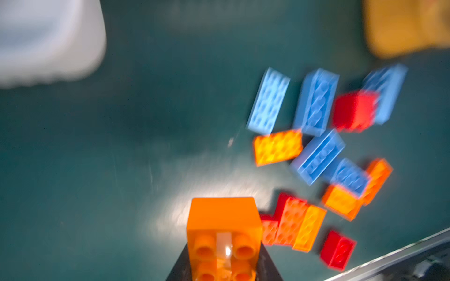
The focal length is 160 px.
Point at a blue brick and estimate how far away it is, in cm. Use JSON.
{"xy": [324, 147], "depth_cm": 20.8}
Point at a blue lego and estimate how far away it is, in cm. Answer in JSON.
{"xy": [319, 85], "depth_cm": 19.3}
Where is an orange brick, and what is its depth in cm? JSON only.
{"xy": [280, 146], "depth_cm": 20.5}
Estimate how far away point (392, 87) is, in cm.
20.6
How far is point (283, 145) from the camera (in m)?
0.206
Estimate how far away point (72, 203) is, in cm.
17.3
